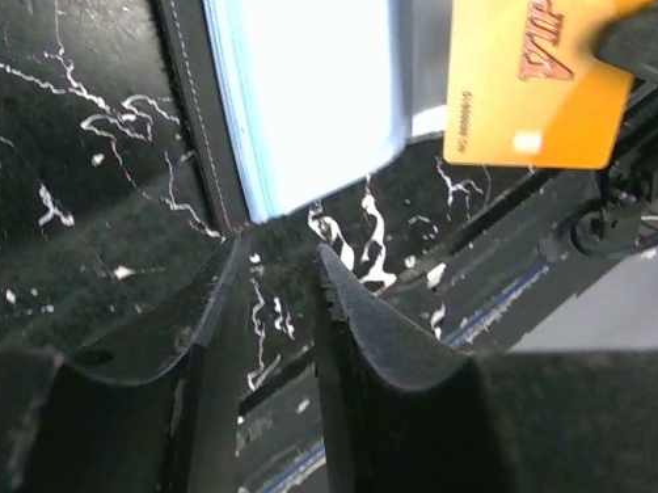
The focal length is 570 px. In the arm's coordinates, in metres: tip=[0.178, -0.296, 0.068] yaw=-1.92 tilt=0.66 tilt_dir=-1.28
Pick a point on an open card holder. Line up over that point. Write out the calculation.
Open card holder: at (290, 59)
Where the gripper would land: (195, 174)
Offset right in the picture: about 0.029 m
Offset up in the picture: about 0.036 m
Picture right, in the arm's axes = (cos(yaw), sin(yaw)) = (cos(-1.92), sin(-1.92)) = (-0.342, -0.940)
Picture up, in the arm's axes = (-sin(yaw), cos(yaw)) = (0.940, -0.342)
Move = offset right * picture right + offset up * picture up = 0.029 * (-0.342, -0.940) + 0.036 * (0.940, -0.342) = (0.024, -0.040) m
Target = tip + move = (0.178, -0.296) + (0.024, -0.040) = (0.202, -0.336) m
Length of the move = sqrt(0.024^2 + (-0.040)^2) = 0.047 m
Lined up before moving (within 0.02 m)? 0.047 >= 0.02, so no
